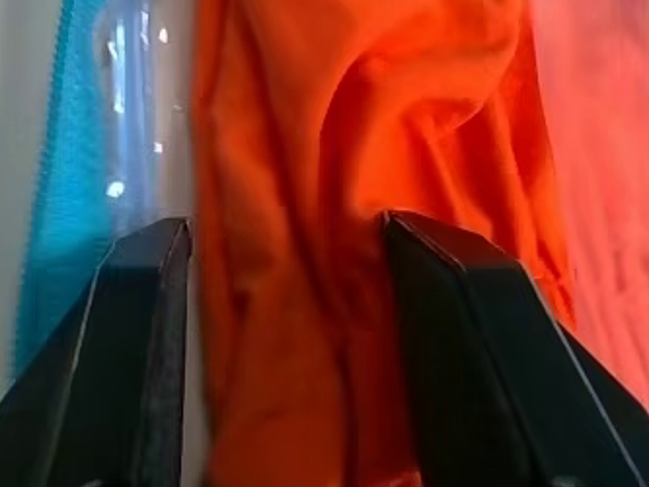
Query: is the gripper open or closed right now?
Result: it's open
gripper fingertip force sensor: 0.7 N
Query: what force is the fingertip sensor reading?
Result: the fingertip force sensor reads 0.7 N.
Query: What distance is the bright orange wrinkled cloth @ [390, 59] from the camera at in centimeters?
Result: 10.6
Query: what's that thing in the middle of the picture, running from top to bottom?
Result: a wrinkled orange cloth
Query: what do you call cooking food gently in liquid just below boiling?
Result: simmering
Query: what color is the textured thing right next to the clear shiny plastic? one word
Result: blue
